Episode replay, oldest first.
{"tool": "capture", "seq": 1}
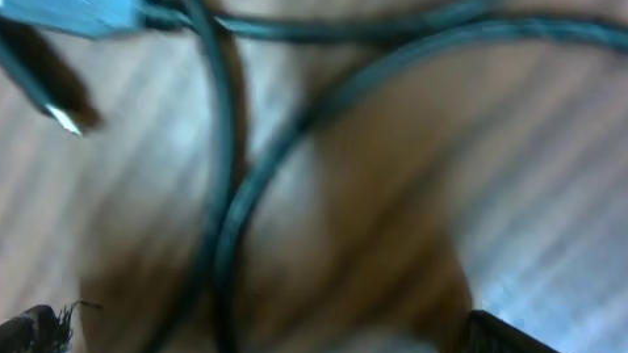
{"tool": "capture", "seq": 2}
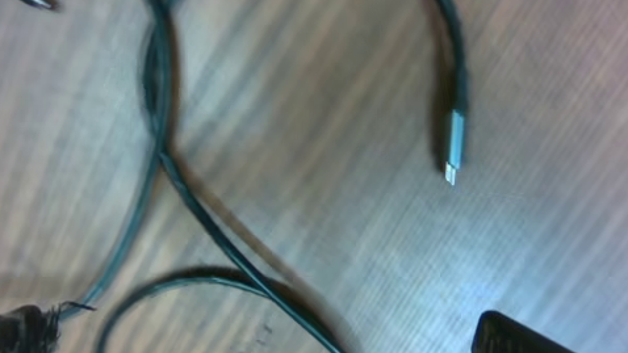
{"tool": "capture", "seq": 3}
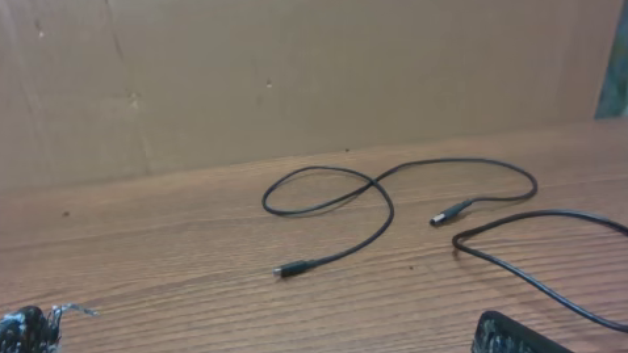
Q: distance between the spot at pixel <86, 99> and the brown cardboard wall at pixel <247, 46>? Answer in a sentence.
From the spot at pixel <86, 99> to the brown cardboard wall at pixel <247, 46> it is 9 inches.
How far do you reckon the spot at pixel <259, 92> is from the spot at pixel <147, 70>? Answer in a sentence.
The Euclidean distance from the spot at pixel <259, 92> to the spot at pixel <147, 70> measures 6 inches.
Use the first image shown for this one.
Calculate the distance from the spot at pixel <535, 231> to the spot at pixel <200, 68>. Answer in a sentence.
The actual distance between the spot at pixel <535, 231> and the spot at pixel <200, 68> is close to 3 inches.
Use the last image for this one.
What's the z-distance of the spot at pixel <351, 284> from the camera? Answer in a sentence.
Measured from the camera, the spot at pixel <351, 284> is 15 inches away.
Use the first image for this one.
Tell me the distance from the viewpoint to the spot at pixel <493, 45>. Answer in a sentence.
The spot at pixel <493, 45> is at a depth of 4 inches.
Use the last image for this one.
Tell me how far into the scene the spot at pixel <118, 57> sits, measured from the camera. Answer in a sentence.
The picture puts the spot at pixel <118, 57> at a depth of 22 inches.
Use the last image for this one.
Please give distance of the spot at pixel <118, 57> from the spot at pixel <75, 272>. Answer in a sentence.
The spot at pixel <75, 272> lies at a distance from the spot at pixel <118, 57> of about 12 inches.
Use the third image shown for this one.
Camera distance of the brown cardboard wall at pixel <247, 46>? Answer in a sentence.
The depth of the brown cardboard wall at pixel <247, 46> is 22 inches.
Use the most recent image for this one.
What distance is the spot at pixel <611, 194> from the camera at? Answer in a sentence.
Looking through the camera, the spot at pixel <611, 194> is about 19 inches away.
